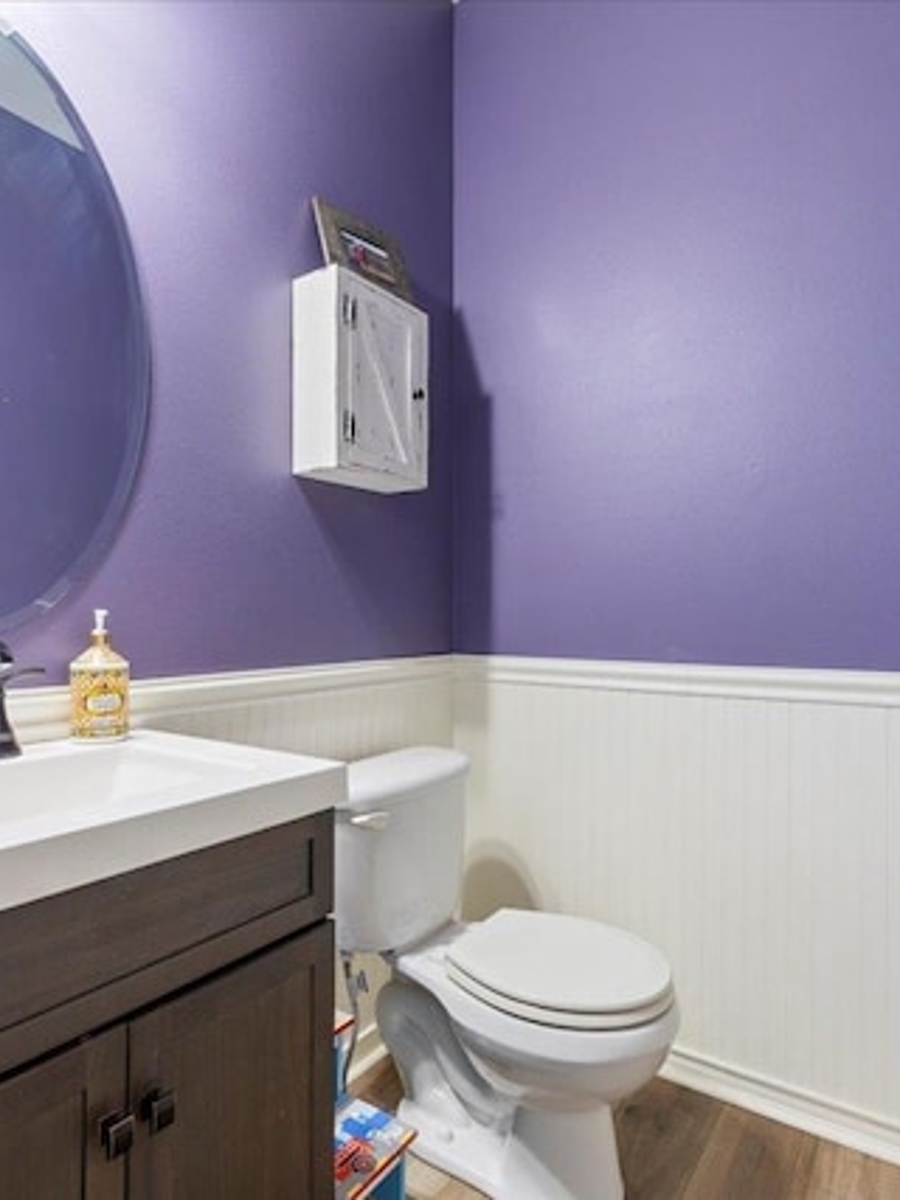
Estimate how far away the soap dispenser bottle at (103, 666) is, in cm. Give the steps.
Edges: (100, 607), (99, 739)
True size ≈ 20.2 cm
Size in the image = √((100 − 99)² + (739 − 607)²) = 132 px
Focal length ≈ 760 px
Distance from the camera = focal length × true size ÷ size in the image = 760 × 20.2 ÷ 132 = 116.3 cm
